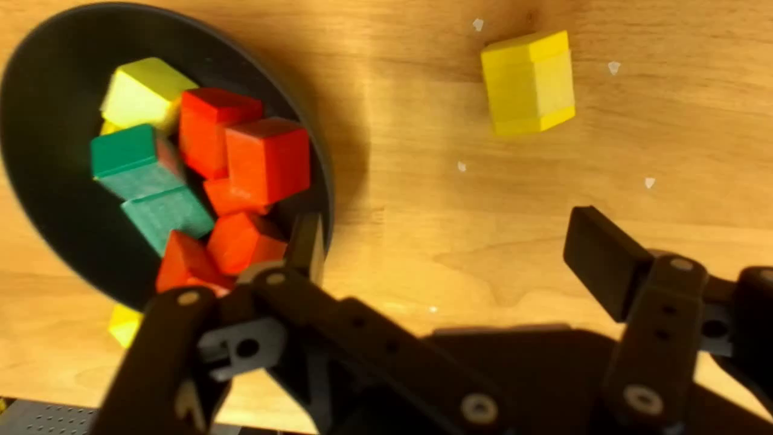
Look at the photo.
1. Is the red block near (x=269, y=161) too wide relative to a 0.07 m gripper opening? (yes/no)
No
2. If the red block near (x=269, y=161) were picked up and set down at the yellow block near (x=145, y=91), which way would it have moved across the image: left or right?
Left
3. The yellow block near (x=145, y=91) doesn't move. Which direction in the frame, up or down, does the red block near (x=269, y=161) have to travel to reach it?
Up
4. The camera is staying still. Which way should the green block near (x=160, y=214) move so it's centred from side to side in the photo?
Right
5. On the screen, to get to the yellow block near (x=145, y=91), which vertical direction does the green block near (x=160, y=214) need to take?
Up
